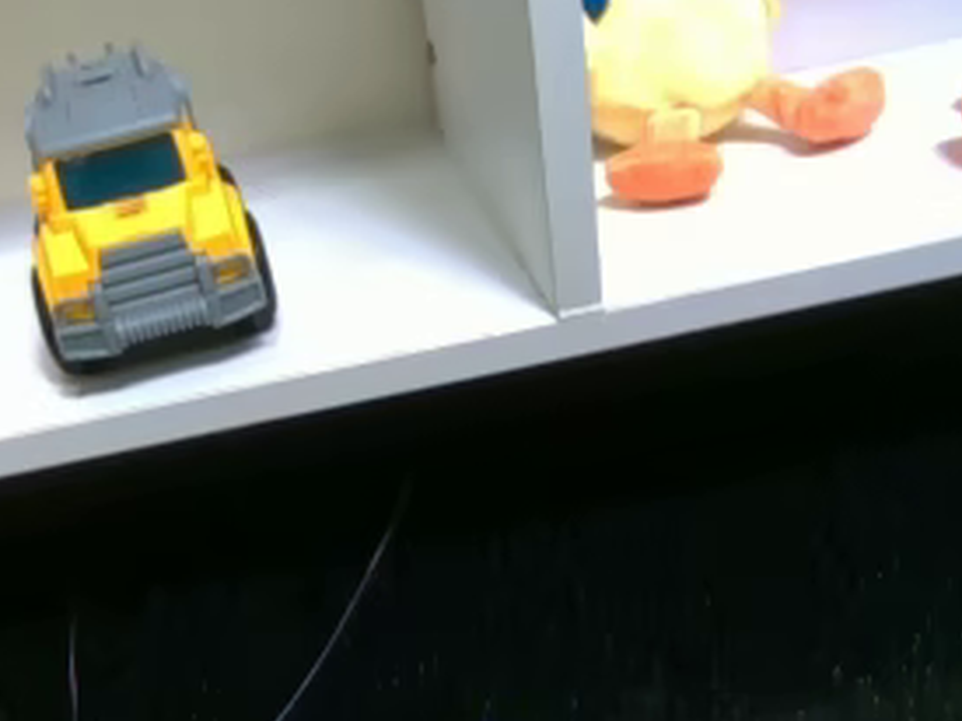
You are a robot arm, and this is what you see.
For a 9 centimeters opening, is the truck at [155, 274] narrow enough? Yes
